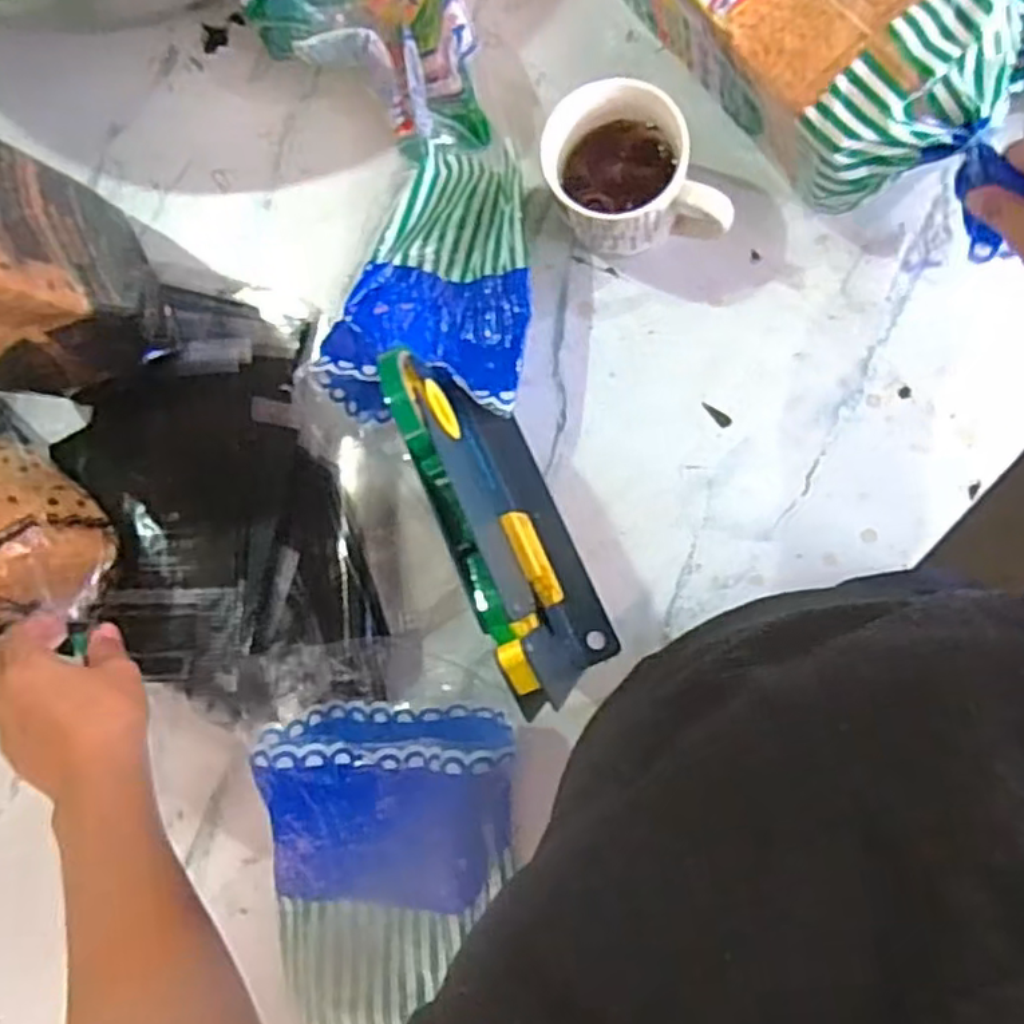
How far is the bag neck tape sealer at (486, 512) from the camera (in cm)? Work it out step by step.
Opposite edges: (397, 349), (562, 707)
Real size ≈ 23.5 cm
Size in pixels = √((562 − 397)² + (707 − 349)²) = 394 px
Focal length ≈ 820 px
Depth = focal length × real size / size in pixels = 820 × 23.5 / 394 = 48.9 cm
